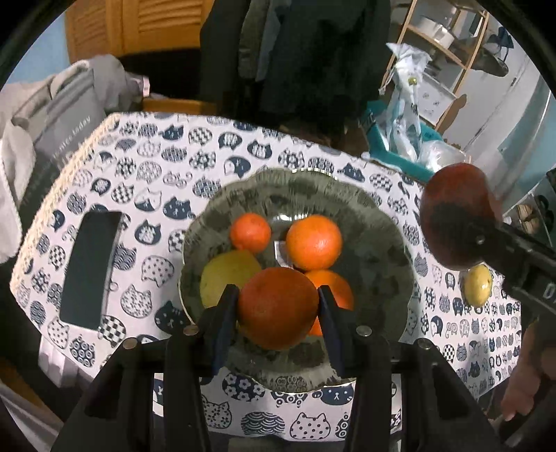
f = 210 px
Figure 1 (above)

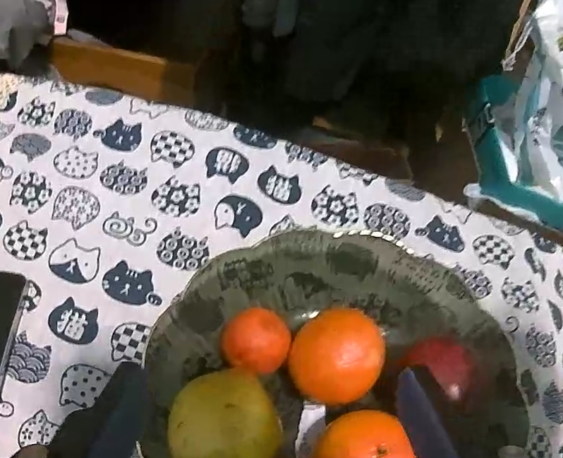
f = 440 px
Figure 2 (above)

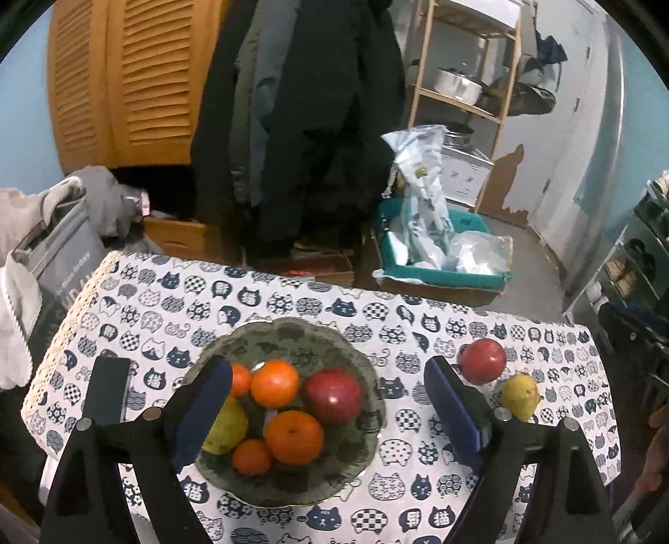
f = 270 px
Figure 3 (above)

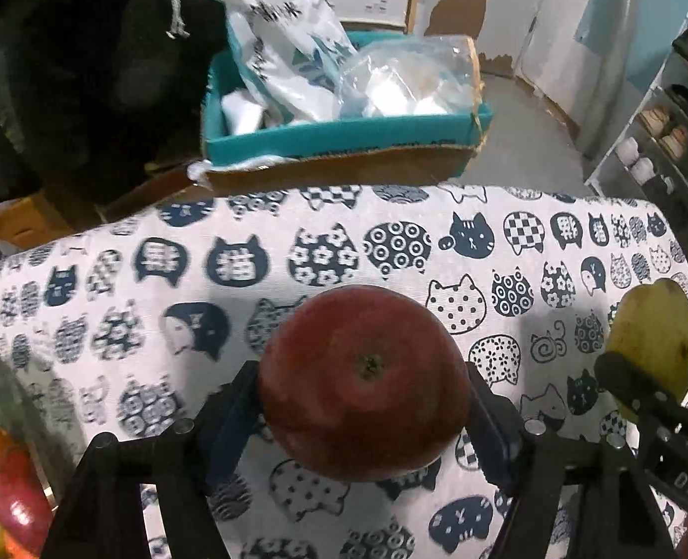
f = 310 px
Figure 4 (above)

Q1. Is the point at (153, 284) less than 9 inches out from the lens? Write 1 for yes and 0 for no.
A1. 1

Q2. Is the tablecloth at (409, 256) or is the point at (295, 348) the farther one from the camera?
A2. The tablecloth at (409, 256).

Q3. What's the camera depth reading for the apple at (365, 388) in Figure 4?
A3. 3.0 inches.

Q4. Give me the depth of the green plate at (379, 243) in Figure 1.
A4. 9.7 inches.

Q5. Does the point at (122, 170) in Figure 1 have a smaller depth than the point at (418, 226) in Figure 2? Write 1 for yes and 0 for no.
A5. 1

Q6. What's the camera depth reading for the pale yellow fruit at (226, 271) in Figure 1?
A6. 6.9 inches.

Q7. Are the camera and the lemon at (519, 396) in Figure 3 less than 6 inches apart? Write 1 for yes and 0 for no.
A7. 0

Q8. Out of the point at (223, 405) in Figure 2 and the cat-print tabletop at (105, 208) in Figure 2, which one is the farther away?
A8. The cat-print tabletop at (105, 208) in Figure 2.

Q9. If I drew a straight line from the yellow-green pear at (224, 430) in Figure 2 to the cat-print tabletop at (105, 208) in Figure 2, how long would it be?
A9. 8.6 inches.

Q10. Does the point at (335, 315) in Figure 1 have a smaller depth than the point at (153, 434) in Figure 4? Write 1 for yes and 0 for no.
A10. 1

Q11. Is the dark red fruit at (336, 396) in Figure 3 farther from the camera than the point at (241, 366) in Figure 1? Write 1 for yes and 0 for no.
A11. 1

